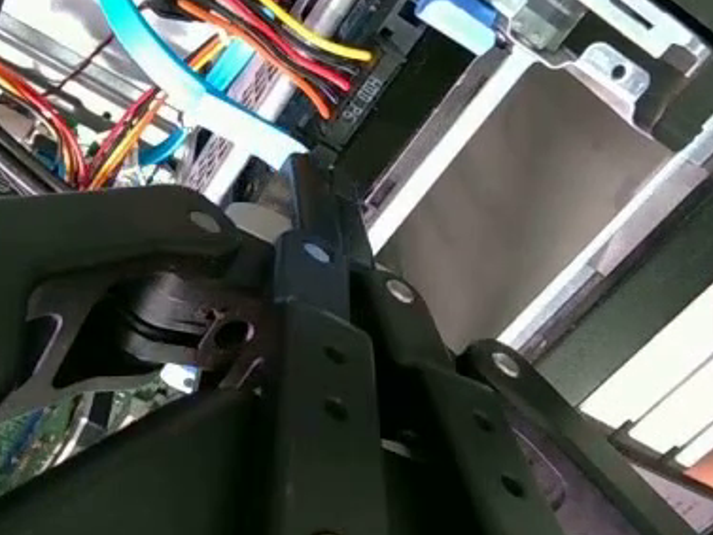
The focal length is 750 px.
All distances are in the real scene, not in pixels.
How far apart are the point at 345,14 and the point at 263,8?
0.063ft

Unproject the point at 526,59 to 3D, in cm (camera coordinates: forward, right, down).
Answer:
(16.5, 3.6, -4.5)

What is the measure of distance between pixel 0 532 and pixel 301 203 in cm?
8.7

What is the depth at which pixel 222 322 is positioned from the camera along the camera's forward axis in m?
0.111

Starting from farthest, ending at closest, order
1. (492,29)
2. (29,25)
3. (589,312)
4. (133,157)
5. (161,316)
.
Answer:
(29,25)
(133,157)
(589,312)
(492,29)
(161,316)

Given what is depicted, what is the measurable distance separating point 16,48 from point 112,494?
0.277 m

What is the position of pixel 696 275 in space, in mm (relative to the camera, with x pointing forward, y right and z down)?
(178, 75, 2)

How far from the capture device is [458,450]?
0.089 meters

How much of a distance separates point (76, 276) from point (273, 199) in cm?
8.9

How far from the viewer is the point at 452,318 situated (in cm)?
26.1

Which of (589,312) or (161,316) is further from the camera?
(589,312)

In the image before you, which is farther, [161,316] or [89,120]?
[89,120]

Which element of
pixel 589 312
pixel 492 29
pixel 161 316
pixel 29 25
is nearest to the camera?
pixel 161 316

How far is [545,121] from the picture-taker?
0.260 metres

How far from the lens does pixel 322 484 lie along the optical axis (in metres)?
0.073

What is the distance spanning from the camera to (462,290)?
0.263 m

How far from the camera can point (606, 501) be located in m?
0.105

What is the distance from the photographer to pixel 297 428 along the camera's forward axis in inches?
3.11

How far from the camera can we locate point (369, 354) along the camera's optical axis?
3.86 inches

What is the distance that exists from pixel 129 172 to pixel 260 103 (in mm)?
100

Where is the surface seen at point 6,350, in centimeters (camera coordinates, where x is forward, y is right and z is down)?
(7.0, -3.5, 0.8)

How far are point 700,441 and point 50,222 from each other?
459mm

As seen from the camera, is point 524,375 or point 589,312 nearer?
point 524,375
